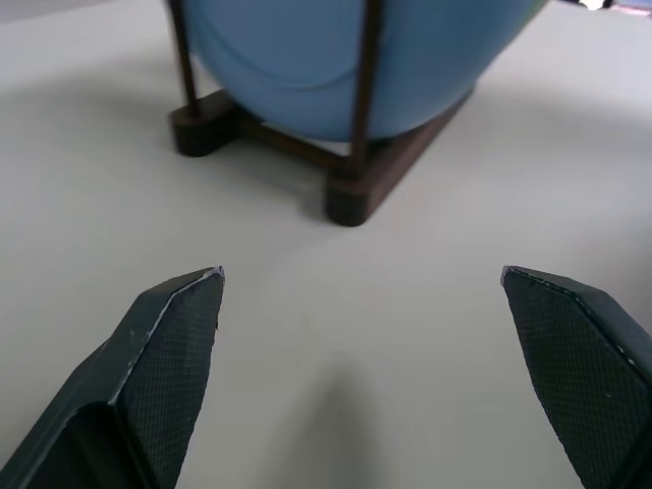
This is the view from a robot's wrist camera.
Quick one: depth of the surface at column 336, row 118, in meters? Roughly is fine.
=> 0.20 m.
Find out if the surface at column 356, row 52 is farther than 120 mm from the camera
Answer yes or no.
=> Yes.
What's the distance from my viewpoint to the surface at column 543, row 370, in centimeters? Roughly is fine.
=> 8 cm.
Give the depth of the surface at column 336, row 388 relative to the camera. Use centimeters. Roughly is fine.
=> 14 cm.
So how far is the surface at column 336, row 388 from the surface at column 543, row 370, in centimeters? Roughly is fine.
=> 7 cm.
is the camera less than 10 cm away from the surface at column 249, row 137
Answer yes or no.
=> No.
